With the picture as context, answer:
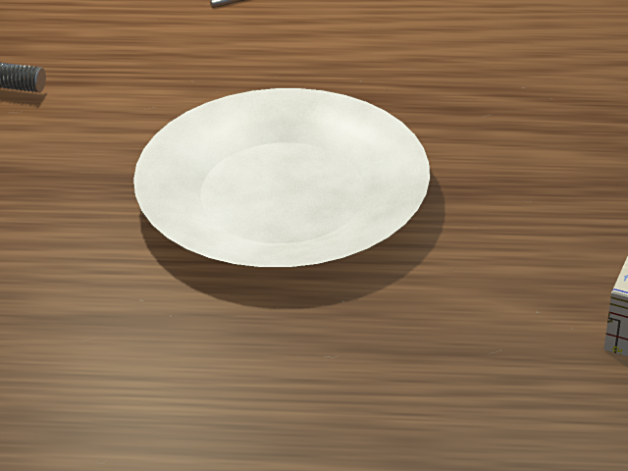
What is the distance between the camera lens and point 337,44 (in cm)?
97.3

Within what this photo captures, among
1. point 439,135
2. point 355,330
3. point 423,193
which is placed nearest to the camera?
point 355,330

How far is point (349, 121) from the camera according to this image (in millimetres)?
886

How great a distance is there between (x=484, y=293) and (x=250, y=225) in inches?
5.21

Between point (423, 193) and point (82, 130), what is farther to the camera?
point (82, 130)

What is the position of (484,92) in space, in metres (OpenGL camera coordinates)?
(0.102, 0.086, -0.928)

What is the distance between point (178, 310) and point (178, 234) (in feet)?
0.15

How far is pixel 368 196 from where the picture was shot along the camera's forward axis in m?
0.84

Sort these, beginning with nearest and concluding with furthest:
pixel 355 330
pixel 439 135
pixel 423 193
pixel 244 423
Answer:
pixel 244 423, pixel 355 330, pixel 423 193, pixel 439 135

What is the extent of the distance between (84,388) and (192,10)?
0.35 m

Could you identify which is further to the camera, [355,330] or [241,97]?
[241,97]

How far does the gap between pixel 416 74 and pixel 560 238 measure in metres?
0.17

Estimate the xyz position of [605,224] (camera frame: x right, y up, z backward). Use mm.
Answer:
(157, 6, -829)

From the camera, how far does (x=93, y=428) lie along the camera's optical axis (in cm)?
72.1

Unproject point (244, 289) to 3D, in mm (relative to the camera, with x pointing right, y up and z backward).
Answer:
(-36, -28, -794)

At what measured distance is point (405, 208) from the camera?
2.681 feet

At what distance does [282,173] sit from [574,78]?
20.1 cm

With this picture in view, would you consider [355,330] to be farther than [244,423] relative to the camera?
Yes

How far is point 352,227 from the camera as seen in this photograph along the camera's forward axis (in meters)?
0.82

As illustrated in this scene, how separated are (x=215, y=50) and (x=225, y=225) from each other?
0.18 meters

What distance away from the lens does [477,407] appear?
726mm

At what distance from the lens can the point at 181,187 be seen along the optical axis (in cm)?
84.7

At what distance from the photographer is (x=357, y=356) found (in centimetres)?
75.4
